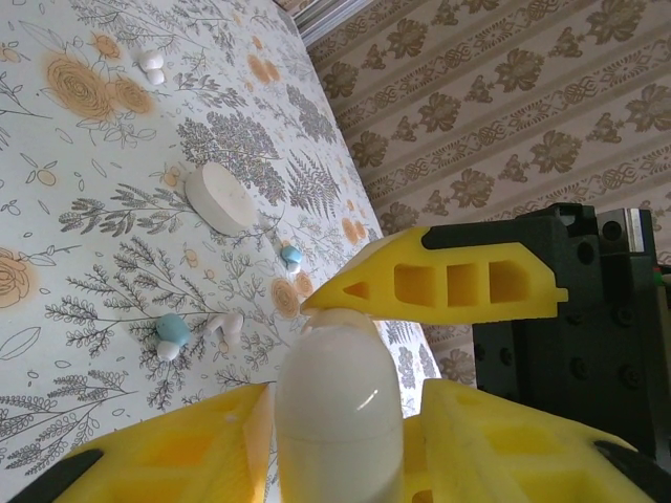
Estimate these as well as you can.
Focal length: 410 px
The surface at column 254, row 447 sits eight centimetres from the camera.
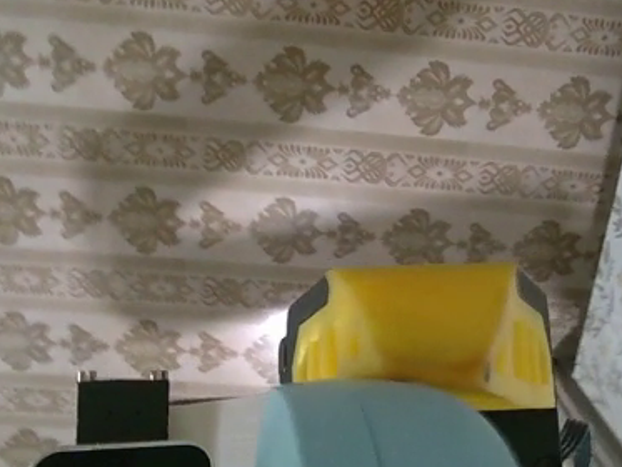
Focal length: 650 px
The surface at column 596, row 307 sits fifty-seven centimetres from the camera.
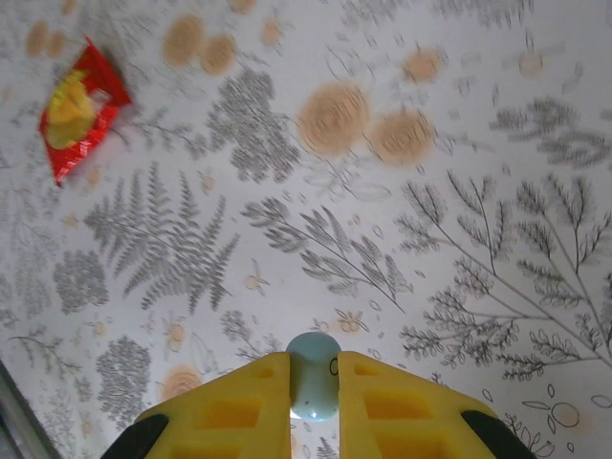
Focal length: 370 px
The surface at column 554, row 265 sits fifteen centimetres from the camera.
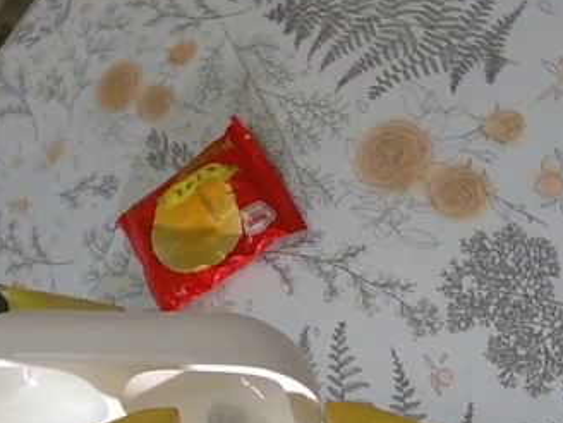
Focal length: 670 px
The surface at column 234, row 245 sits thirty-seven centimetres from the camera.
